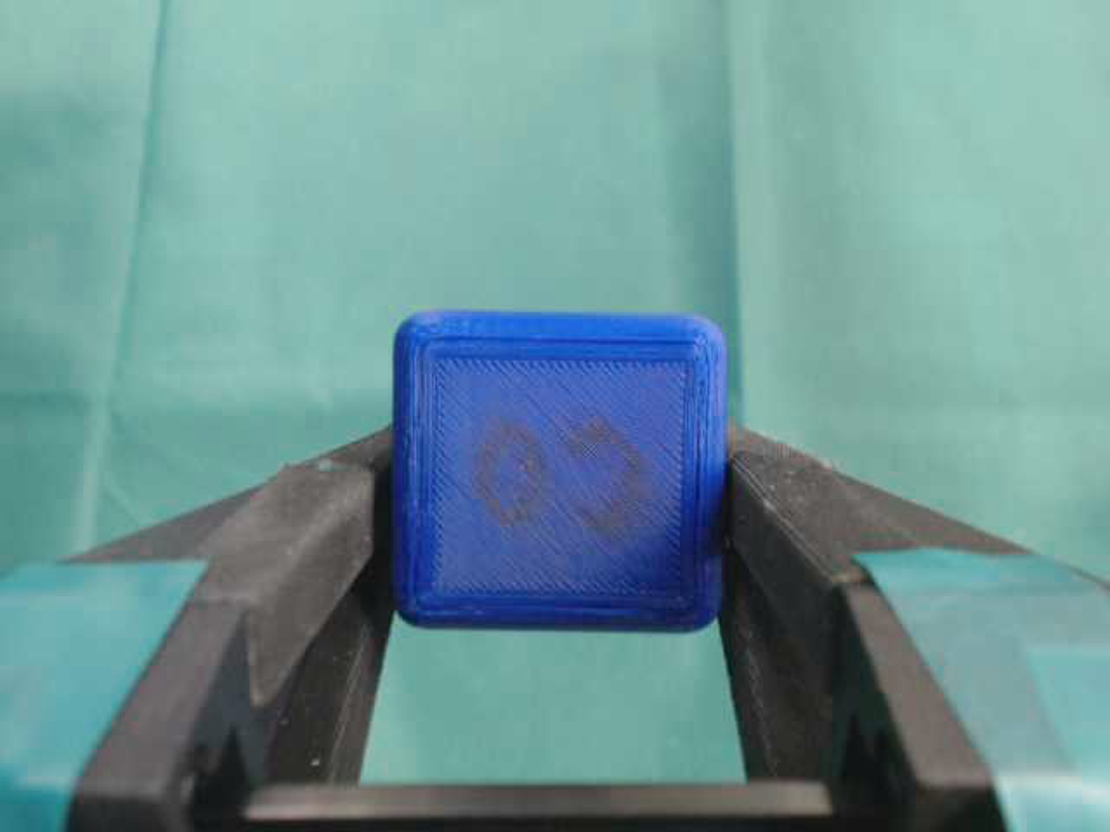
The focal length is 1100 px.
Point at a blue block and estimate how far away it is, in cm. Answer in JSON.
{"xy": [561, 437], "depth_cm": 14.1}
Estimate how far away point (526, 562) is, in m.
0.140
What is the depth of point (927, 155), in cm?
44.7
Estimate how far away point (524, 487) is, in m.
0.140
